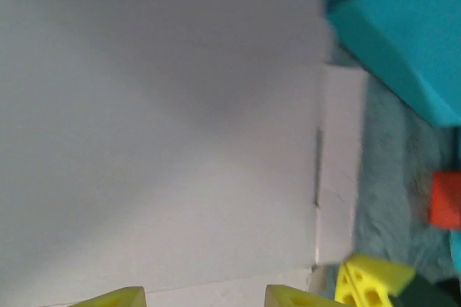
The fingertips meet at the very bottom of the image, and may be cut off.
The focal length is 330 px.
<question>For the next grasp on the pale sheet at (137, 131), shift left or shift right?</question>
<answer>Left.</answer>
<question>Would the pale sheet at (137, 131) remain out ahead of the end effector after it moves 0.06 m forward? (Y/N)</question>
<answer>Y.</answer>
